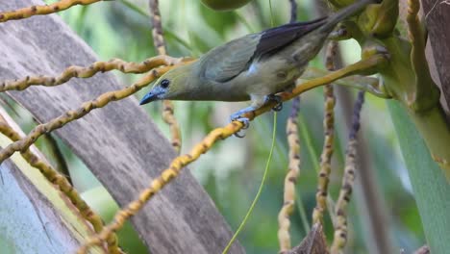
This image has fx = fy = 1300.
Query: How far off is the yellow branch seen at (326, 141) from whoever took this picture?
(A) 154.4 centimeters
(B) 56.5 centimeters
(C) 93.4 centimeters
Result: C
